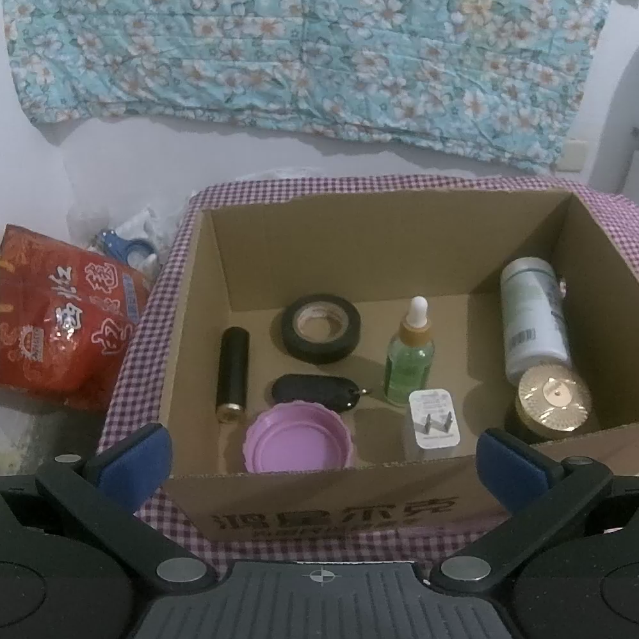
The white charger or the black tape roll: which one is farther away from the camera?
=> The black tape roll.
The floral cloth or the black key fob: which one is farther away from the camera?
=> The floral cloth.
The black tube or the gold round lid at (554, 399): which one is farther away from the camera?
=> The black tube.
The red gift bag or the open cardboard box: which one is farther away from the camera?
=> The red gift bag.
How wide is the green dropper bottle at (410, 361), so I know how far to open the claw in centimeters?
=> 3.0 centimetres.
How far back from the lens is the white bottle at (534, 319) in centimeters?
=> 32.5 centimetres.
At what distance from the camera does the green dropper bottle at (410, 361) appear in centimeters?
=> 30.2 centimetres.
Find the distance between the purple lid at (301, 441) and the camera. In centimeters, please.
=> 30.8 centimetres.
